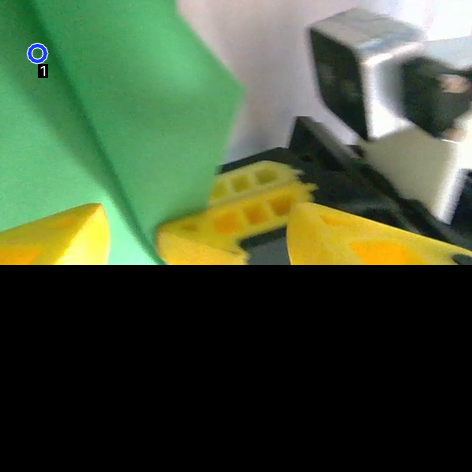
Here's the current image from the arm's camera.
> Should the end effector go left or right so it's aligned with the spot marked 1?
left
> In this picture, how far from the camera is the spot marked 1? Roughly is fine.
~4 in
